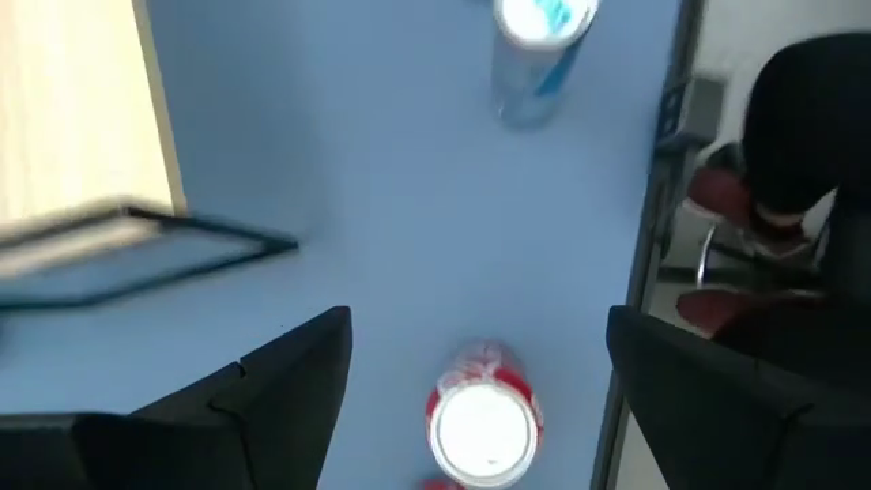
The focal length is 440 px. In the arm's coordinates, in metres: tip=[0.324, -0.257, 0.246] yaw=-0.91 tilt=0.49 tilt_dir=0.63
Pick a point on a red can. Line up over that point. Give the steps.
Red can: pixel (479, 425)
Where the gripper would land: (447, 318)
Offset right in the image: about 0.013 m
Offset up in the image: about -0.056 m
Image right, in the arm's axes = (cos(yaw), sin(yaw)) = (cos(-0.91), sin(-0.91)) = (0.614, -0.790)
Image up, in the arm's axes = (-sin(yaw), cos(yaw)) = (0.790, 0.614)
Move = offset right * image right + offset up * image up = 0.013 * (0.614, -0.790) + (-0.056) * (0.790, 0.614) = (-0.036, -0.045) m
Goal = tip + move = (0.324, -0.257) + (-0.036, -0.045) = (0.288, -0.302) m
Length of the move = sqrt((-0.036)^2 + (-0.045)^2) = 0.058 m
Lined up to begin with (within 0.02 m)? 0.058 >= 0.02, so no
